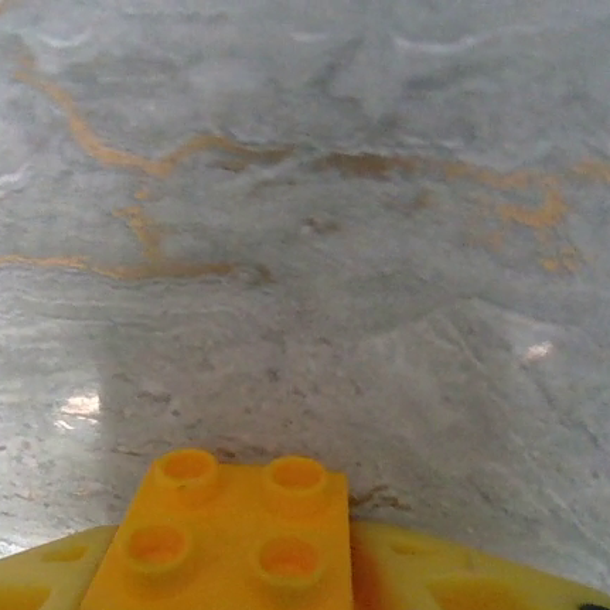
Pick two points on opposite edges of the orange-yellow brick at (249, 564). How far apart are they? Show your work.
True size ≈ 3.2 cm
Opposite edges: (102, 564), (348, 564)
Size in the image = 348 - 102 = 246 px
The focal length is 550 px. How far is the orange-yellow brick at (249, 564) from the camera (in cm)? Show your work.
Distance from the camera = focal length × true size / size in the image = 550 × 3.2 / 246 = 7.2 cm
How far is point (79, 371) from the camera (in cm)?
8.8
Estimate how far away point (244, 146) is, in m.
0.070
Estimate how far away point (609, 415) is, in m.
0.076
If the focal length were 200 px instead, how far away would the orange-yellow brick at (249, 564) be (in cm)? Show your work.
Distance from the camera = focal length × true size / size in the image = 200 × 3.2 / 246 = 2.6 cm
